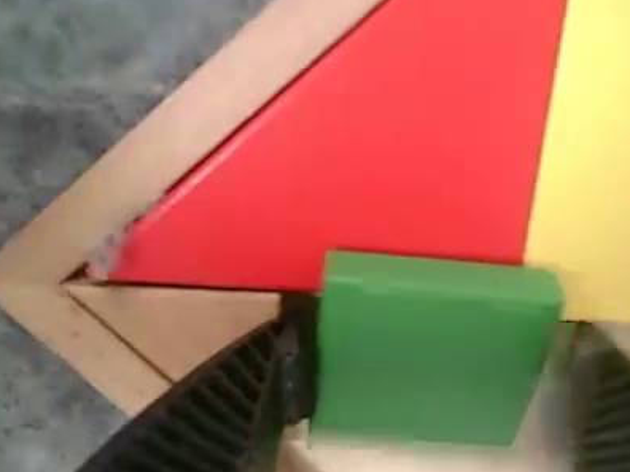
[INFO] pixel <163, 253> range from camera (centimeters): 11.4
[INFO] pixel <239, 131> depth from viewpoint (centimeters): 10.8
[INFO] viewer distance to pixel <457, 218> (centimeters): 11.0
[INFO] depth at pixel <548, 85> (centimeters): 10.2
